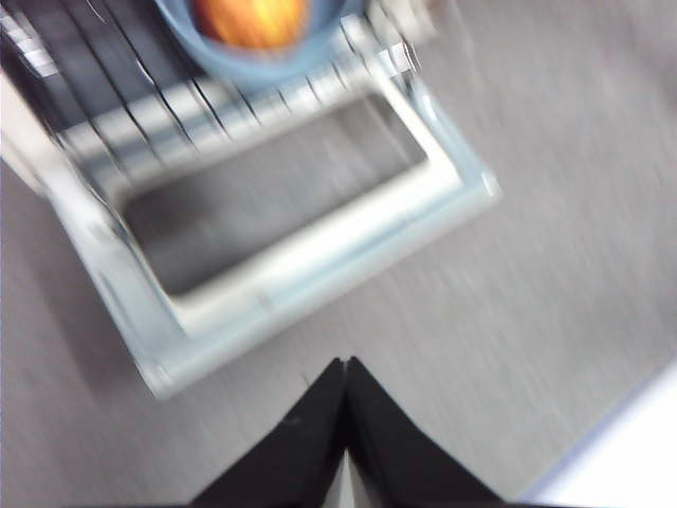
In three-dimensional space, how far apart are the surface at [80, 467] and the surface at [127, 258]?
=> The distance is about 13.7 cm.
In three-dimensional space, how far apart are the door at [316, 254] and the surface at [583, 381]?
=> The distance is about 23.8 cm.
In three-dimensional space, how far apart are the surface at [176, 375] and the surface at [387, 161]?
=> The distance is about 25.0 cm.
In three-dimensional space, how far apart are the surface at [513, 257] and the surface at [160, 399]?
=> The distance is about 30.1 cm.
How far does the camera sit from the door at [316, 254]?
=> Maybe 34.7 cm.
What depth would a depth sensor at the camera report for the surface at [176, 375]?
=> I'd estimate 29.5 cm.
